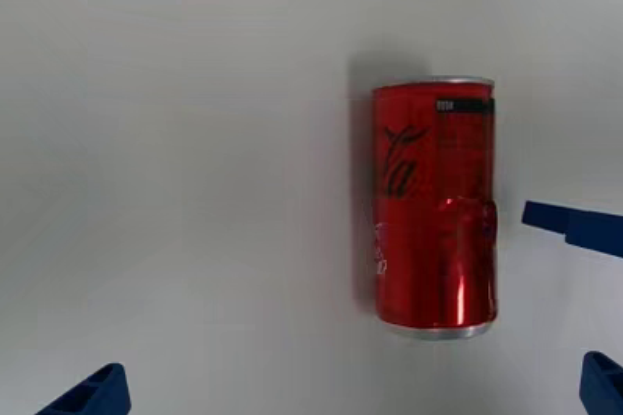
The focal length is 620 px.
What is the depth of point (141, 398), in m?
0.22
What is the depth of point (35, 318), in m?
0.20
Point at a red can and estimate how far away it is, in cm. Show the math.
Position in the image: (434, 215)
Endpoints: (432, 79), (436, 337)
Size in pixels = √((436 - 432)² + (337 - 79)²) = 258 px
Actual size ≈ 10.3 cm
Distance = focal length × actual size / size in pixels = 620 × 10.3 / 258 = 24.8 cm
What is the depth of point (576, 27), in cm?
38.8
